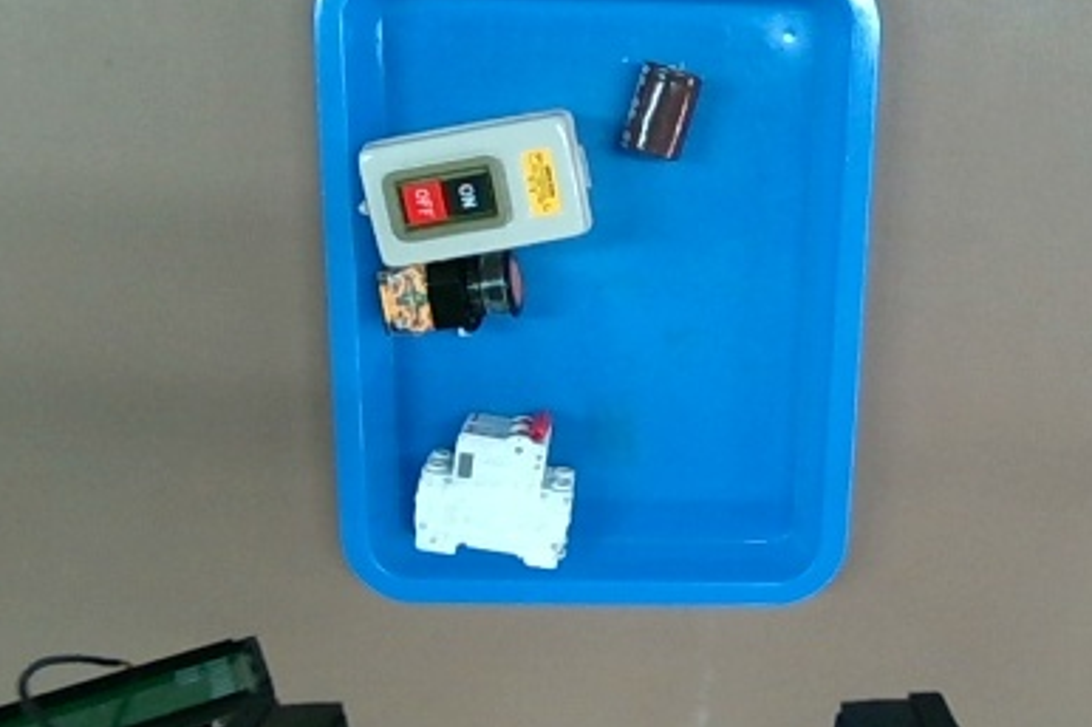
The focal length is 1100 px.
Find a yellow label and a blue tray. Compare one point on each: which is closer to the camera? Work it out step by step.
Yellow label: pixel (536, 162), depth ~ 50.2 cm
Blue tray: pixel (688, 338), depth ~ 57.7 cm
Depths: 50.2 < 57.7
Answer: yellow label
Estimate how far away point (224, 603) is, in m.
0.608
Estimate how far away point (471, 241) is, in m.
0.509
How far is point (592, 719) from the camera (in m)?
0.633
